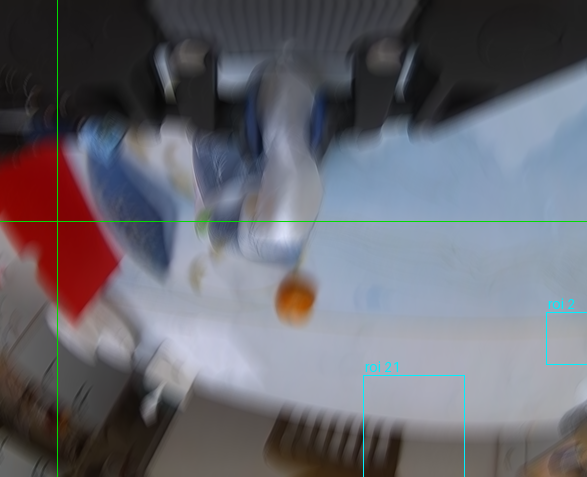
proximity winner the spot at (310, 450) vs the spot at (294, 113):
spot at (294, 113)
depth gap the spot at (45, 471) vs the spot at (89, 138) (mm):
1221
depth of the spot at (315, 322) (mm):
355
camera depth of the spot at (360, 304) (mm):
313
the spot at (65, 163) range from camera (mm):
306
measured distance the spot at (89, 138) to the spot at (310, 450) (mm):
1158
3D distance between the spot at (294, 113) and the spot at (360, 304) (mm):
228
